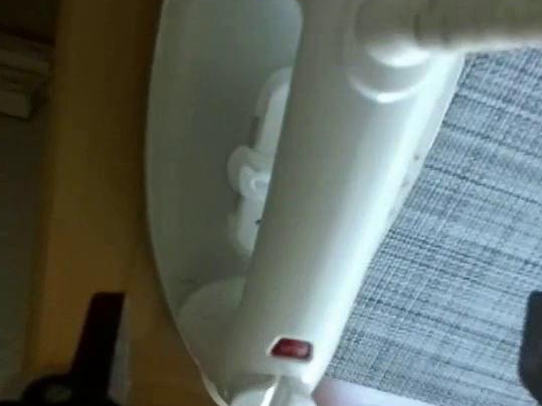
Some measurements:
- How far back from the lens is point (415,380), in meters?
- 0.386 m
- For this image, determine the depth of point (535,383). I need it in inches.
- 6.4 in
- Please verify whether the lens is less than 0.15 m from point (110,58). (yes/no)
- No
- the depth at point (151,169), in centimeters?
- 30.0 cm
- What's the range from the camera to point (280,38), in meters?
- 0.277 m
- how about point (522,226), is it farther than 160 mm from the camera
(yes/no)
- Yes
